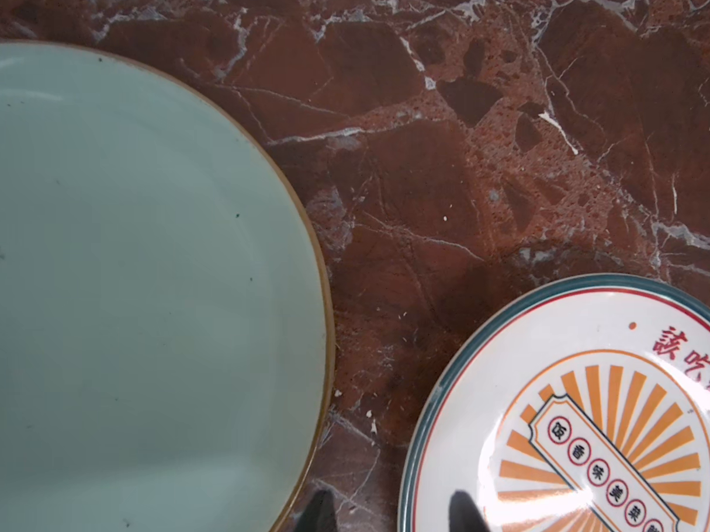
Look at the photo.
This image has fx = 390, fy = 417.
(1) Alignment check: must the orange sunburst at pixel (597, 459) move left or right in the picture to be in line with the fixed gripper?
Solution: left
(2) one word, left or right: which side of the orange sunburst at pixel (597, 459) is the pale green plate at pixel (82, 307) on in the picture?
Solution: left
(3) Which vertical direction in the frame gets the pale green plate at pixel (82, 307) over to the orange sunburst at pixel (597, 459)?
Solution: down
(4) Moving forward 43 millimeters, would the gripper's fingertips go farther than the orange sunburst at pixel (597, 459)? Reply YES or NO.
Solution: NO
